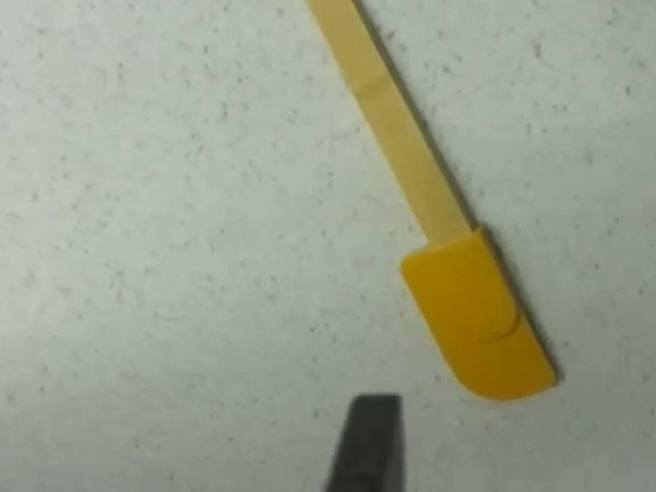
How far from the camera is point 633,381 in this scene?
1.313 feet

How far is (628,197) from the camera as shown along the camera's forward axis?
37.1 cm

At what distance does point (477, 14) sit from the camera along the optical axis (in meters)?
0.359

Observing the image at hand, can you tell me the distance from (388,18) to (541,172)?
0.074 meters

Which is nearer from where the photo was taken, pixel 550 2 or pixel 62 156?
pixel 550 2

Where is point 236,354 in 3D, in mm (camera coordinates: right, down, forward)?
(-35, 43, 438)

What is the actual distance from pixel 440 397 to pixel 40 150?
0.578 feet

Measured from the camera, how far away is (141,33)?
392mm

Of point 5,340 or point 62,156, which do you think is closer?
point 62,156

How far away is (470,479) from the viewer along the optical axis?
1.434 ft

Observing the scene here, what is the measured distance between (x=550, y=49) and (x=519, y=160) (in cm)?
4.1

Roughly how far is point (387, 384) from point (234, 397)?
64 millimetres

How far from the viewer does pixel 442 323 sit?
0.404 metres

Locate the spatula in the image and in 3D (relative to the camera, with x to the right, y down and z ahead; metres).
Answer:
(376,89), at (0.017, -0.053, 0.375)

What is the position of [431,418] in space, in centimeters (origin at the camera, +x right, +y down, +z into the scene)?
(4.2, 6.9, 42.9)

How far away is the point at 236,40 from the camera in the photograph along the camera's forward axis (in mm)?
384

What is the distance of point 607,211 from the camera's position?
0.375 m

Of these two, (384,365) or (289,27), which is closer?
(289,27)
